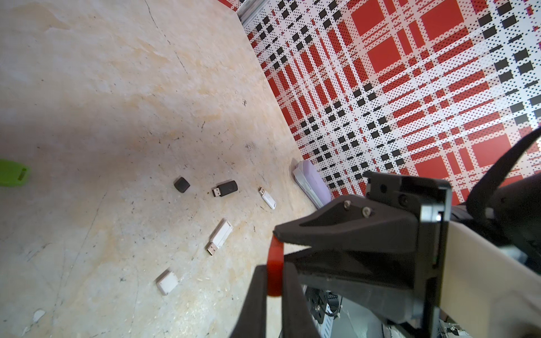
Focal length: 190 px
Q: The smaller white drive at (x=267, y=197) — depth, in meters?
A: 0.417 m
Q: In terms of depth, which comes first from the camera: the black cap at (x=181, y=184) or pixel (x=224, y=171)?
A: The black cap at (x=181, y=184)
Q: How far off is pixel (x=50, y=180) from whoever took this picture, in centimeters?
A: 17.3 cm
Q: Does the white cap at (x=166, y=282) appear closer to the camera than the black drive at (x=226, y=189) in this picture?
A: Yes
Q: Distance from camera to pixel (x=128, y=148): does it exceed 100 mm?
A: Yes
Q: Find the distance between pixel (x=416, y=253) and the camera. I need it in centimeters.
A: 11.2 cm
